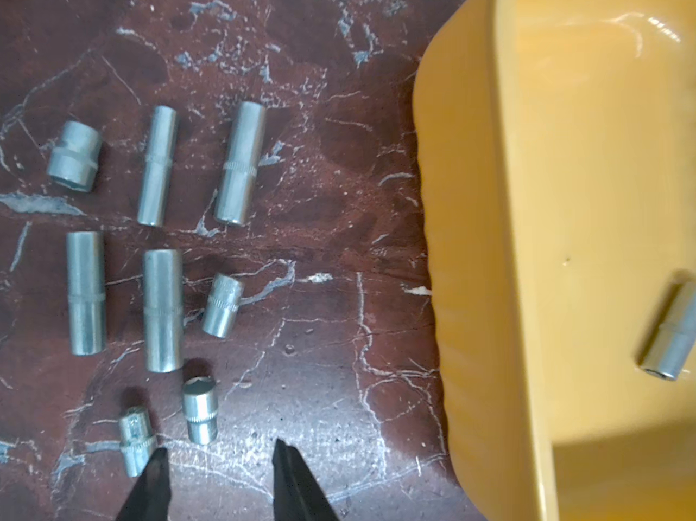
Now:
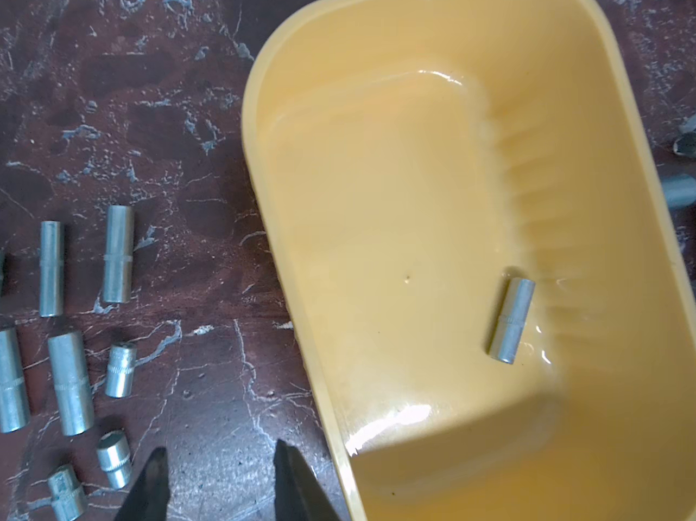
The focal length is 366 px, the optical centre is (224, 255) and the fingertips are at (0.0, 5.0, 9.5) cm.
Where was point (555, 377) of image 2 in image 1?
out of view
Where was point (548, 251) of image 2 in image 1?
out of view
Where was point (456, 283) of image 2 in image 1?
[618, 277]
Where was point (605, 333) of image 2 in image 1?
out of view
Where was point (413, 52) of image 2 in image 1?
out of view
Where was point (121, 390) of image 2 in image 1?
[223, 329]
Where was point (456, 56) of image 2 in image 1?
[680, 2]
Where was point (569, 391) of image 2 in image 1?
out of view
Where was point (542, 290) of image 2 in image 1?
out of view
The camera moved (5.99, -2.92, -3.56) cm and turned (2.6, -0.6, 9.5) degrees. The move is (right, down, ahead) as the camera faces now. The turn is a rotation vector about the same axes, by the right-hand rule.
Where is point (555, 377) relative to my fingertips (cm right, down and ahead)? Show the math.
In image 1: out of view, so can't triangulate
Estimated depth ≈ 20.8 cm
Right of the camera ≈ 18.9 cm
Down from the camera ≈ 6.5 cm
From the fingertips = (right, down, depth) - fingertips = (18.9, 6.5, 20.8) - (0.0, 5.0, 9.5) = (18.9, 1.5, 11.3) cm
Between the fingers? no
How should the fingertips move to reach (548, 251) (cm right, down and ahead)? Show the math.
In image 1: out of view, so can't triangulate
Estimated depth ≈ 20.0 cm
Right of the camera = (x - centre x) * depth / focal length = (548 - 224) * 20.0 / 366 = 17.7 cm
Down from the camera = (y - centre y) * depth / focal length = (251 - 255) * 20.0 / 366 = -0.2 cm
From the fingertips = (right, down, depth) - fingertips = (17.7, -0.2, 20.0) - (0.0, 5.0, 9.5) = (17.7, -5.2, 10.5) cm
Between the fingers? no
